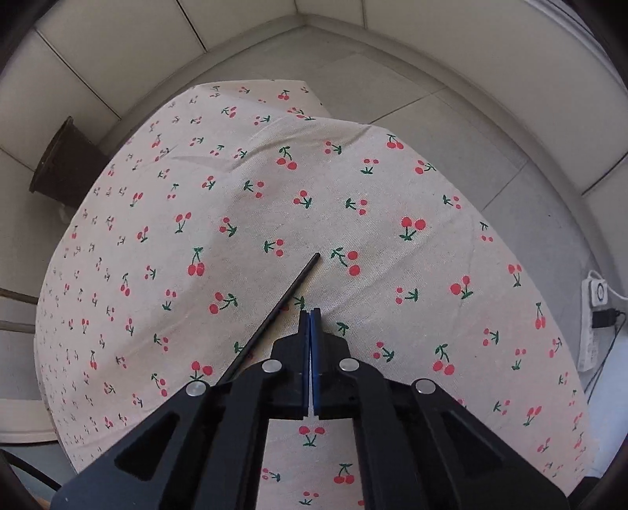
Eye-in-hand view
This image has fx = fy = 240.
Q: The point at (155, 249) and the point at (348, 364): which of them is farther from the lens?
A: Measured from the camera, the farther of the point at (155, 249) and the point at (348, 364) is the point at (155, 249).
Q: Range to the point at (194, 144)?
A: In this image, the depth of the point at (194, 144) is roughly 165 mm.
Q: Which is the more faraway one, the point at (456, 311) or the point at (221, 284)?
A: In this photo, of the point at (456, 311) and the point at (221, 284), the more distant one is the point at (221, 284).
Q: Depth estimate for the point at (219, 140), please.
A: The distance between the lens and the point at (219, 140) is 159 mm.
Q: what is distance of the point at (179, 342) to the camera
A: The camera is separated from the point at (179, 342) by 128 mm.
Q: how far between the point at (221, 284) and the point at (194, 144)
A: A straight line from the point at (221, 284) to the point at (194, 144) would be 121 mm long.
